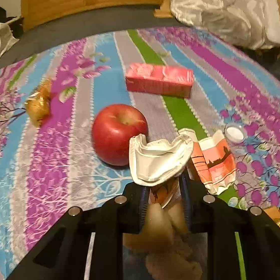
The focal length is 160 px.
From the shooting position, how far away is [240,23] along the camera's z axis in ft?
2.190

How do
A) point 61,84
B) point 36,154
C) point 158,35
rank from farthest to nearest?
point 158,35, point 61,84, point 36,154

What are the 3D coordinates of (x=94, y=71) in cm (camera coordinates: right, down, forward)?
(-12.5, -17.5, 36.0)

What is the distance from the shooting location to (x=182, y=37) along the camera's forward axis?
0.510m

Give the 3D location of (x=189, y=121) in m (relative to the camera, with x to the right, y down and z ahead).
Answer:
(0.084, -0.031, 0.252)

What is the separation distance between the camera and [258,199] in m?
0.159

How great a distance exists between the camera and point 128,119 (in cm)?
19.0

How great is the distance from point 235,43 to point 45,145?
4.028 feet

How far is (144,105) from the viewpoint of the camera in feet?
0.918

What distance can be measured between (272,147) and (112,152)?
0.270 meters

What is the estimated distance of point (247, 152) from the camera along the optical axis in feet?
0.664

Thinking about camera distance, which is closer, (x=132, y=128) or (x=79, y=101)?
(x=132, y=128)

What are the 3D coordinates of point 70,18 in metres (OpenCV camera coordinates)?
(-0.652, -0.998, 0.902)

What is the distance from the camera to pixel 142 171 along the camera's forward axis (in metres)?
0.103

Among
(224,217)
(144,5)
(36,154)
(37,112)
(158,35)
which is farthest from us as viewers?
(144,5)

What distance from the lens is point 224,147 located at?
188mm

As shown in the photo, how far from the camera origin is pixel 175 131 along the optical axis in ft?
0.793

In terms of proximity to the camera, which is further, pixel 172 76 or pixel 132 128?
pixel 172 76

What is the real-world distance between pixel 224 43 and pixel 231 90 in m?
0.407

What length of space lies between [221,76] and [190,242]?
371 mm

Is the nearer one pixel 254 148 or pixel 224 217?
pixel 224 217

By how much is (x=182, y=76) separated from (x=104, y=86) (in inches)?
6.57

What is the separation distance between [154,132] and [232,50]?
0.536 metres
